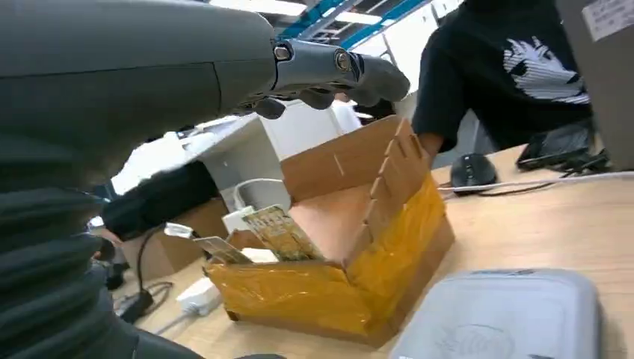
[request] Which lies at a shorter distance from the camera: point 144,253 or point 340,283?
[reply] point 340,283
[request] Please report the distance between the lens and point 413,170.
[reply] around 293 mm
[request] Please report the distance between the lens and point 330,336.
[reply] around 258 mm
